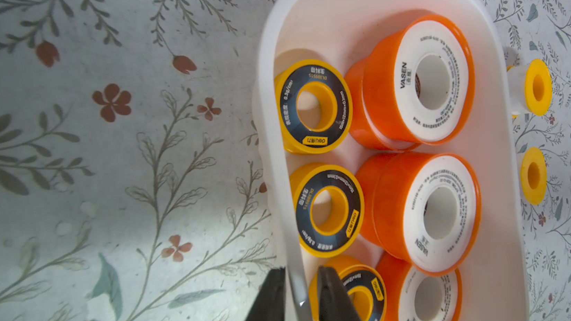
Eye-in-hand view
What planar move lines the claw up with the yellow spool seen at (311, 76), no forward motion?
=> Right: 0.002 m, up: 0.061 m.
What left-right and up-down translation of the end effector aligns it with the orange spool seen at (424, 300), leaving depth alone?
=> Right: 0.088 m, down: 0.086 m.
At what distance from the camera does the orange spool seen at (424, 300) appear?
=> Approx. 0.175 m.
distance camera the yellow spool seen at (311, 76)
=> Approx. 0.141 m.
